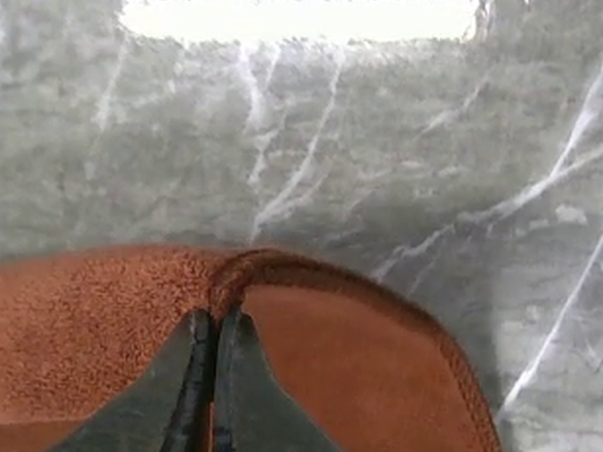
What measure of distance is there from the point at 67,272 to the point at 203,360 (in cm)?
9.2

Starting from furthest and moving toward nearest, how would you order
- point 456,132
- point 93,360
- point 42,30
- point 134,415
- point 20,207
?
point 20,207
point 42,30
point 456,132
point 93,360
point 134,415

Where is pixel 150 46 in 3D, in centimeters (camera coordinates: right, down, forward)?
(-5.7, -6.8, 28.8)

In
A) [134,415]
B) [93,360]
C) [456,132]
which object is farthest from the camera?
[456,132]

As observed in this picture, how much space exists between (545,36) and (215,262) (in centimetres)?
13.0

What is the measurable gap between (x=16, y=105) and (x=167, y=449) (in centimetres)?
26.9

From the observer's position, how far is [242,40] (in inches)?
10.79

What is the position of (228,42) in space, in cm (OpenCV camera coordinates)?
(-2.6, -6.6, 27.6)

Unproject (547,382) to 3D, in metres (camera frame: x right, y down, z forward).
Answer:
(0.080, 0.051, 0.258)

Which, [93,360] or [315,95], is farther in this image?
[315,95]

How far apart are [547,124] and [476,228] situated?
3.9 cm

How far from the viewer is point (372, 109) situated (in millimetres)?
261

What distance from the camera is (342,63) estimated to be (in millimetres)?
262

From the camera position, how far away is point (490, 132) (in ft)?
0.815

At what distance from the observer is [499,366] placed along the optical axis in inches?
10.36

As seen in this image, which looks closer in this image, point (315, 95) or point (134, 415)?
point (134, 415)

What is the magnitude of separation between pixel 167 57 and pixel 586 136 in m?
0.148

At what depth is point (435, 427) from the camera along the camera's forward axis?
26.7cm

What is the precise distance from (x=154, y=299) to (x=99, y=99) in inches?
5.88

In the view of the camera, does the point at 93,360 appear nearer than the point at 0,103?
Yes

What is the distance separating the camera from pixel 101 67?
29.8 centimetres

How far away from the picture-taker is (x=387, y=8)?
0.828ft

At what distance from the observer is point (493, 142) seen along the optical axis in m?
0.248
